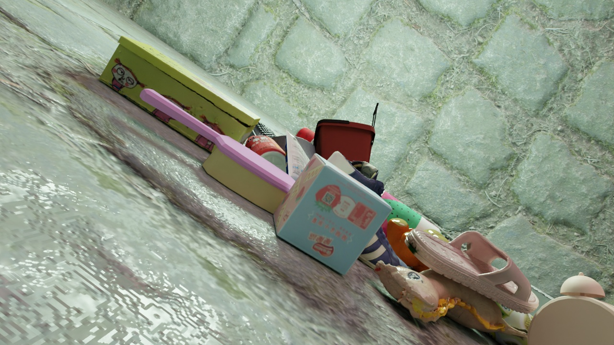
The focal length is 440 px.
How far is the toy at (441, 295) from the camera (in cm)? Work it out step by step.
Edges: (375, 265), (526, 337)
Actual size across the view ~ 22.3 cm
Size in the image = sqrt((526 - 375)**2 + (337 - 265)**2) = 167 px
Depth = focal length * actual size / size in the image = 440 * 22.3 / 167 = 58.8 cm
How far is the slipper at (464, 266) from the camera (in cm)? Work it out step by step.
Edges: (407, 235), (538, 300)
Actual size across the view ~ 20.6 cm
Size in the image = sqrt((538 - 407)**2 + (300 - 235)**2) = 146 px
Depth = focal length * actual size / size in the image = 440 * 20.6 / 146 = 62.1 cm
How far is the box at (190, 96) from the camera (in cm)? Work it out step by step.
Edges: (113, 53), (244, 140)
Actual size across the view ~ 24.3 cm
Size in the image = sqrt((244 - 113)**2 + (140 - 53)**2) = 157 px
Depth = focal length * actual size / size in the image = 440 * 24.3 / 157 = 68.1 cm
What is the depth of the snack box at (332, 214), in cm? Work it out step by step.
Edges: (288, 190), (369, 244)
Actual size across the view ~ 11.2 cm
Size in the image = sqrt((369 - 288)**2 + (244 - 190)**2) = 97 px
Depth = focal length * actual size / size in the image = 440 * 11.2 / 97 = 50.8 cm
